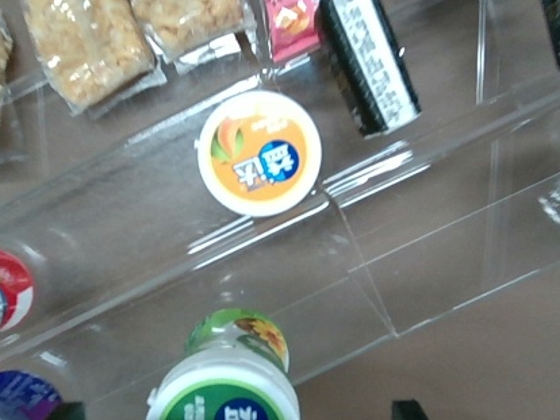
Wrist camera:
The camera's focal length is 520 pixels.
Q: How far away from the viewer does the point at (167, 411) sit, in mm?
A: 173 mm
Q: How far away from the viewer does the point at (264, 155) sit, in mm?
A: 230 mm
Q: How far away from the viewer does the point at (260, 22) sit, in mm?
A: 385 mm
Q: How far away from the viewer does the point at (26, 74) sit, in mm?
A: 387 mm
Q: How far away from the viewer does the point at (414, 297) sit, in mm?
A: 410 mm
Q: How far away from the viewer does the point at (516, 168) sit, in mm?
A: 403 mm
